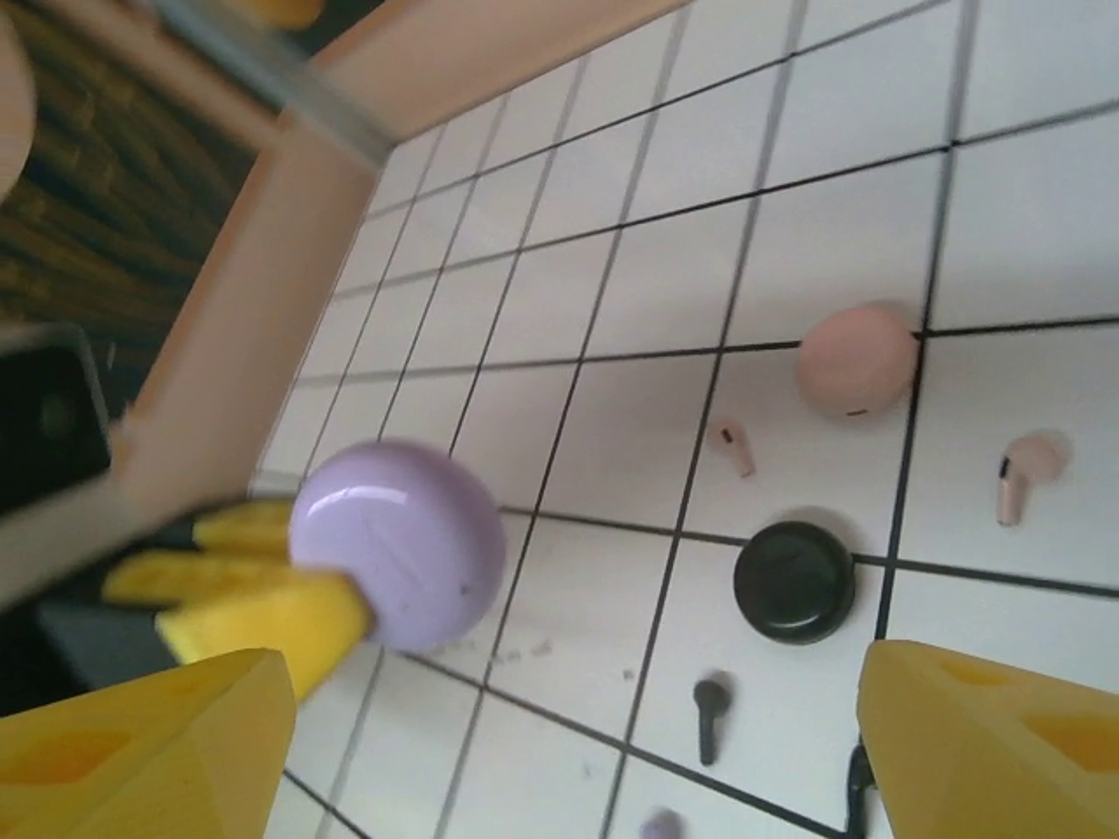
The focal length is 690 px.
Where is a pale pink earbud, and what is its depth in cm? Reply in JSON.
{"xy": [1032, 458], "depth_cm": 24.2}
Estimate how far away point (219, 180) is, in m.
0.73
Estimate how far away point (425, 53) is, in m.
0.69
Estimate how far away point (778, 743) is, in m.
0.27
